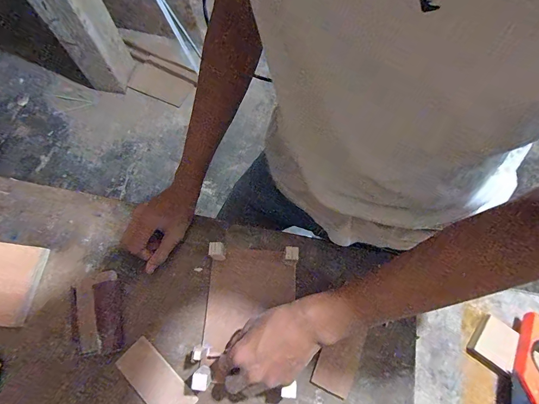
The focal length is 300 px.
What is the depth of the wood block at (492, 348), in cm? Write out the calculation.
Opposite edges: (469, 338), (513, 367)
Physical size ≈ 8.0 cm
Apparent size = √((513 − 469)² + (367 − 338)²) = 53 px
Distance from the camera = focal length × physical size / apparent size = 300 × 8.0 / 53 = 45.3 cm
